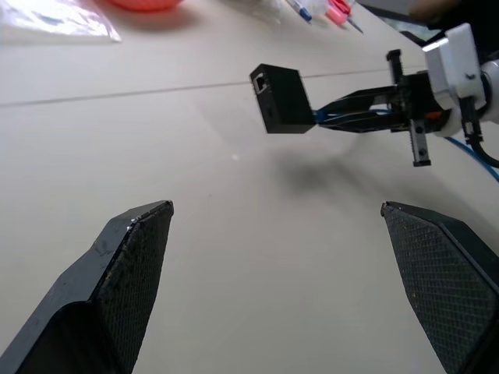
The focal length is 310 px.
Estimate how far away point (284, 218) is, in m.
0.233
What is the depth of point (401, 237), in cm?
9.0
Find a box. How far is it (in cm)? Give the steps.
Pixel: (282, 99)
Edge pixels: (271, 65), (293, 133)
Size in the image = √((293 - 271)² + (133 - 65)²) = 71 px
Physical size ≈ 5.7 cm
Distance = focal length · physical size / size in the image = 310 · 5.7 / 71 = 24.9 cm
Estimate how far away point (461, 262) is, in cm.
6.4
